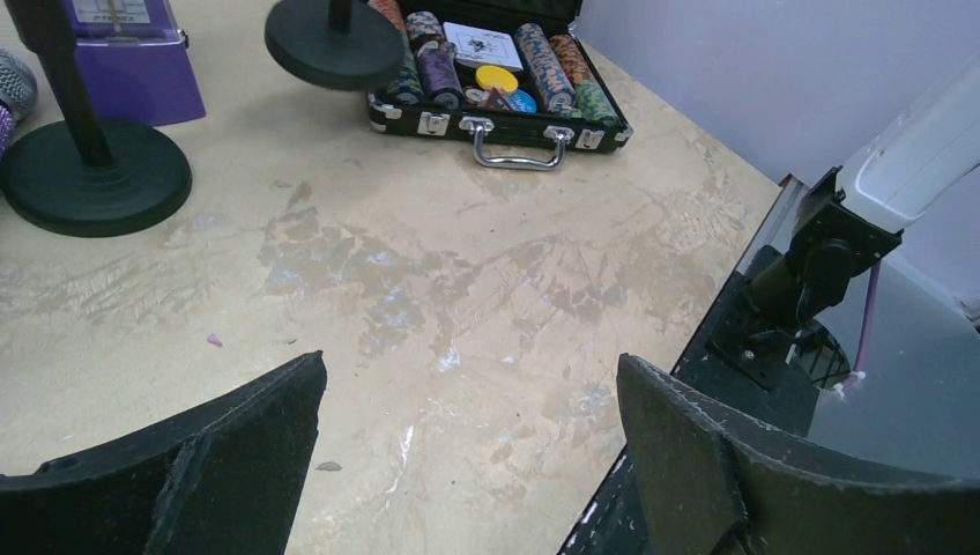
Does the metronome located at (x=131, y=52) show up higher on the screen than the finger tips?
yes
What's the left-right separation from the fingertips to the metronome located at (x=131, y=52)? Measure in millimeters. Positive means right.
-261
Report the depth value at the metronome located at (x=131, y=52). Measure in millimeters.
362
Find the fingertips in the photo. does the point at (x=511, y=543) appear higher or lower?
lower
